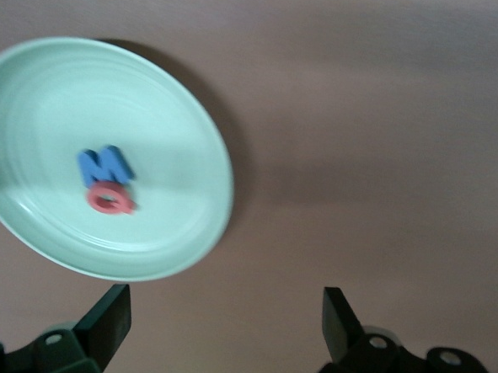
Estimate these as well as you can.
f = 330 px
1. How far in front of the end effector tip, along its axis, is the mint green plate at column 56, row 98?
8.4 cm
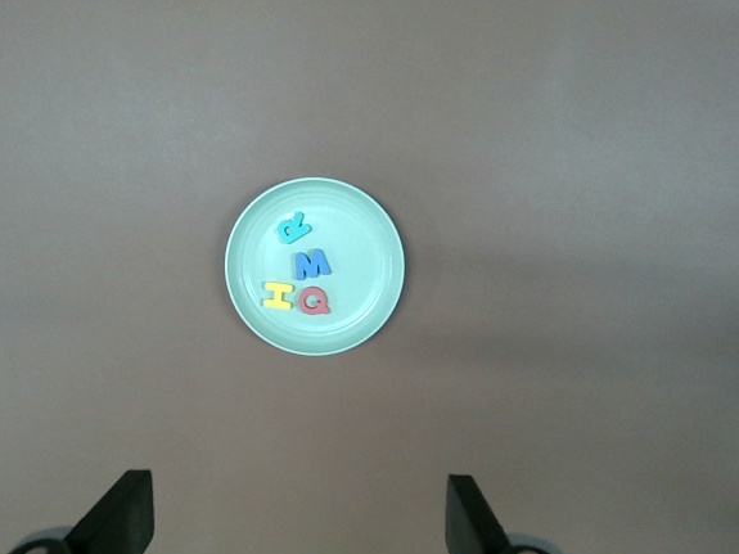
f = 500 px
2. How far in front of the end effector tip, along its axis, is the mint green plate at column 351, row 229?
41.5 cm
